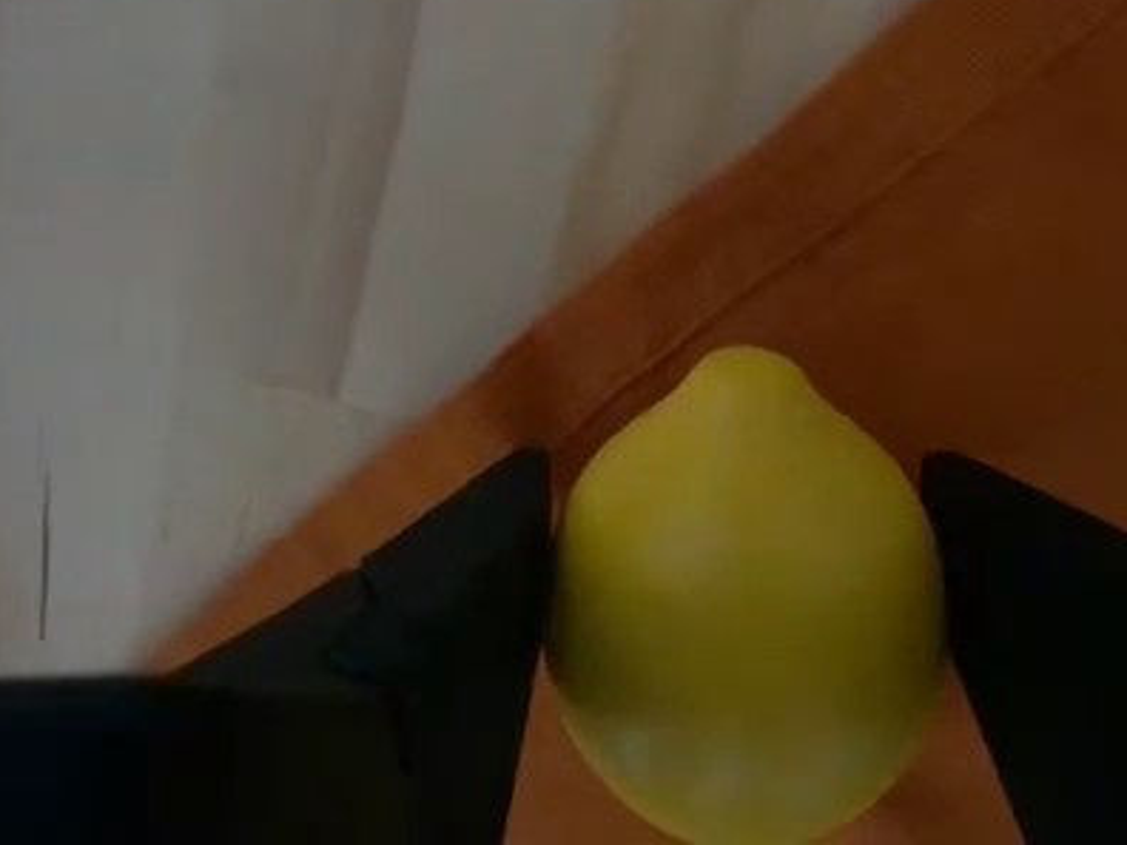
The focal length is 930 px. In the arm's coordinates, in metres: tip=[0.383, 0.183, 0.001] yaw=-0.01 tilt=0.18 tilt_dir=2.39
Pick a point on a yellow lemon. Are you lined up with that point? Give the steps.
Yellow lemon: at (747, 655)
Spot straight below the gripper: (740, 502)
Gap right in the picture ≈ 0.002 m
Gap up in the picture ≈ -0.005 m
Picture right, in the arm's axes = (cos(yaw), sin(yaw)) = (cos(-0.01), sin(-0.01)) = (1.000, -0.010)
Picture up, in the arm's axes = (-sin(yaw), cos(yaw)) = (0.010, 1.000)
Move = gap right · picture right + gap up · picture up = 0.002 · (1.000, -0.010) + (-0.005) · (0.010, 1.000) = (0.002, -0.005) m
Target = tip + move = (0.383, 0.183) + (0.002, -0.005) = (0.385, 0.178) m
Distance to move = √(0.002² + (-0.005)²) = 0.005 m
Lined up (within 0.02 m)? 0.005 < 0.02, so yes
